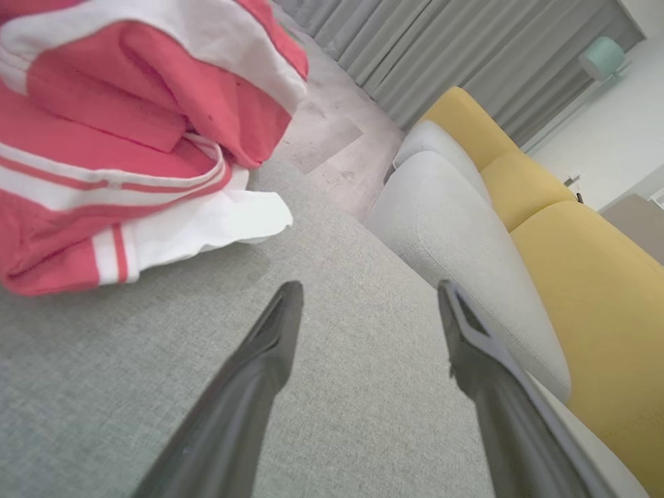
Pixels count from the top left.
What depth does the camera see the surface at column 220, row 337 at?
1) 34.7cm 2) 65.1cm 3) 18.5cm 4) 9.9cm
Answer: 3
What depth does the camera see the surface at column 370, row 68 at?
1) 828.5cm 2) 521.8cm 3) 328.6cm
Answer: 3
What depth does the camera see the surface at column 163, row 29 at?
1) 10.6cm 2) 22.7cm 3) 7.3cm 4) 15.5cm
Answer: 4
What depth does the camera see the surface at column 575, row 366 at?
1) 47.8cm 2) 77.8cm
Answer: 2
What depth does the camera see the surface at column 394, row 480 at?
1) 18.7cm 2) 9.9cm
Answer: 1
